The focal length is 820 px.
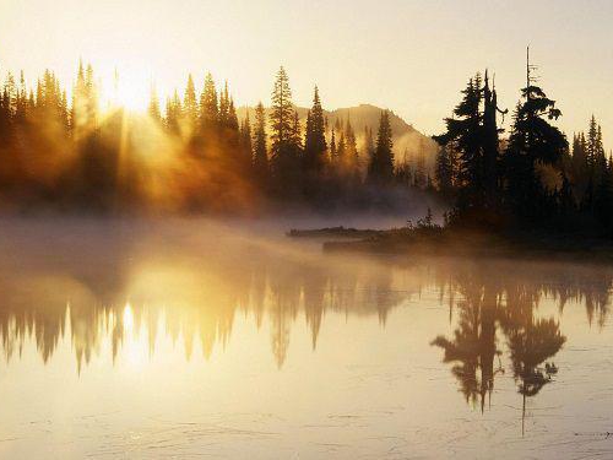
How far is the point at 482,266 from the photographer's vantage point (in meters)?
35.5

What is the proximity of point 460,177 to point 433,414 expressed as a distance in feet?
147

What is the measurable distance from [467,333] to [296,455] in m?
9.42

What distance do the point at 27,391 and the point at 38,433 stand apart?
91.5 inches

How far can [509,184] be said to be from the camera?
5154 centimetres

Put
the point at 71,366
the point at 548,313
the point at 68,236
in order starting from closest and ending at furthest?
1. the point at 71,366
2. the point at 548,313
3. the point at 68,236

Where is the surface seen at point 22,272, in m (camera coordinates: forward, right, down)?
(32.15, -11.23, 1.70)

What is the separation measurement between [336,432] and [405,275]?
863 inches

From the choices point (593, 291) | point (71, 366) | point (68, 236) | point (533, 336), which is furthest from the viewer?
point (68, 236)

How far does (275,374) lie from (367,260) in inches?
1048

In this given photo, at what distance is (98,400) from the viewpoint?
11.9 meters

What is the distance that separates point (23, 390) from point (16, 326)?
604cm

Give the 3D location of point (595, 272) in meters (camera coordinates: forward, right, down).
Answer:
(32.39, 11.39, 1.69)

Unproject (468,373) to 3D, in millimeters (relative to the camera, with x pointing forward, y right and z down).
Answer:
(13824, 2740, 2421)

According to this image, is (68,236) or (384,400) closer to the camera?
(384,400)

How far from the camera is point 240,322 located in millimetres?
19432

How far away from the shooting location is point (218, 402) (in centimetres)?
1174

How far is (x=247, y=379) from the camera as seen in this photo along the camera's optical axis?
43.6 feet

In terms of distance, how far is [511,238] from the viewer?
43.8 meters

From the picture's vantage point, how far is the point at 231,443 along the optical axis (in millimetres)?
9800

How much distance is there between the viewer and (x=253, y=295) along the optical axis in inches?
983

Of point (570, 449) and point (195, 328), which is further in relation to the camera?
point (195, 328)

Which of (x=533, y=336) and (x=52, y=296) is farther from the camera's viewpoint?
(x=52, y=296)
